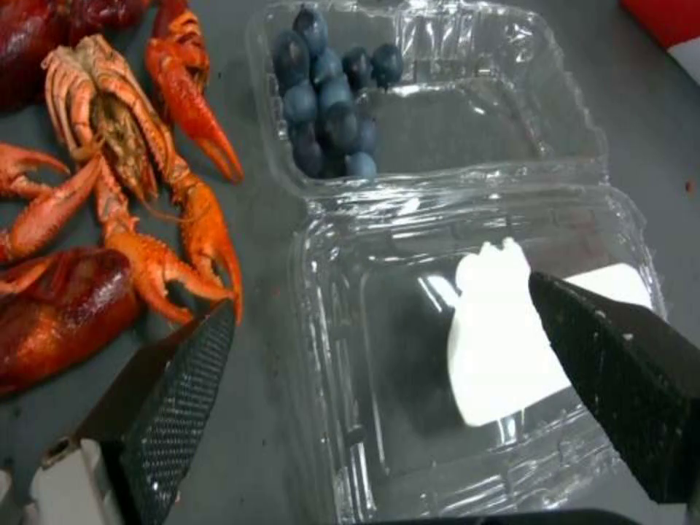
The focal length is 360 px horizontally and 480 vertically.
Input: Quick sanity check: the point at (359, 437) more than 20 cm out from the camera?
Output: no
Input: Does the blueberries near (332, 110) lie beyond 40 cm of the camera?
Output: no
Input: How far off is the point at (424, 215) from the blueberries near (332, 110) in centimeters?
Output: 6.6 cm
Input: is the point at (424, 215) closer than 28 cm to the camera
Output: yes
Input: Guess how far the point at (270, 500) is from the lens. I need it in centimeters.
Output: 13.2 cm
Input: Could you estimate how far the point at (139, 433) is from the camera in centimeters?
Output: 7.3 cm
